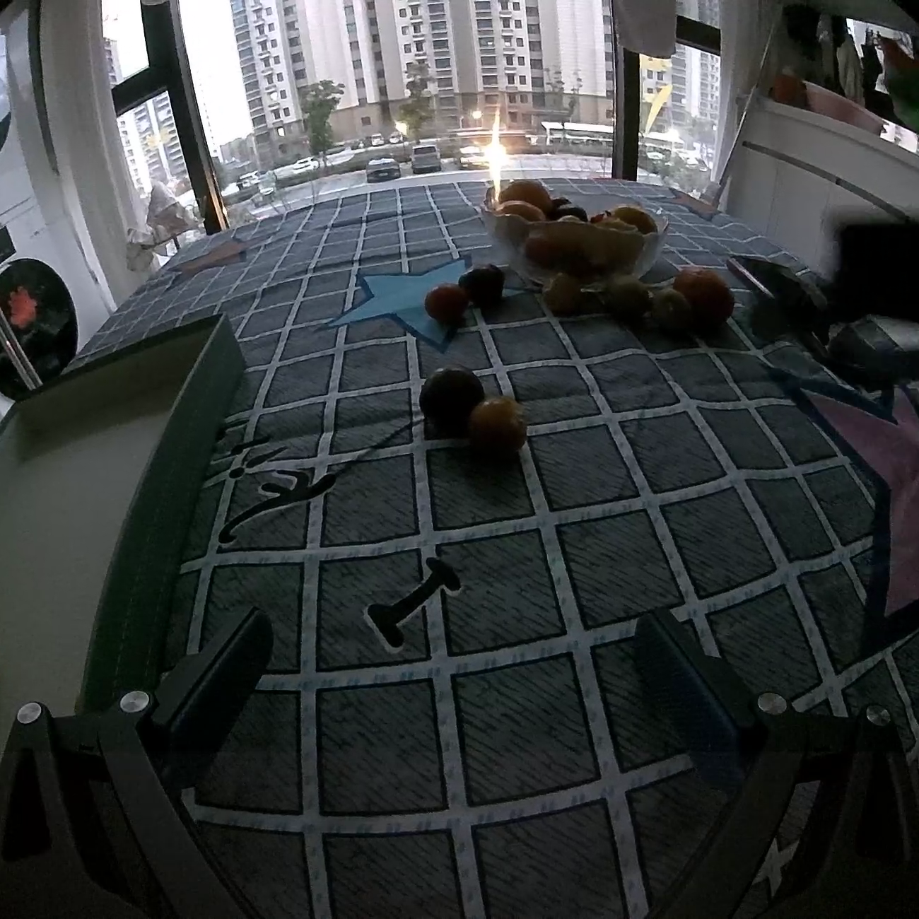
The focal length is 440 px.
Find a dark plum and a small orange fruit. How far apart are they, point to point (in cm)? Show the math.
Dark plum: pixel (451, 396), depth: about 16.1 cm
Small orange fruit: pixel (498, 423), depth: about 15.0 cm
Offset across the image: about 2.0 cm
Depth offset = 16.1 - 15.0 = 1.1 cm
Total distance = sqrt(offset across the image^2 + depth offset^2) = sqrt(2.0^2 + 1.1^2) = 2.3 cm
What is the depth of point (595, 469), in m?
0.15
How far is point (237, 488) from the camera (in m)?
0.16
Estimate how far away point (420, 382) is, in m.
0.20
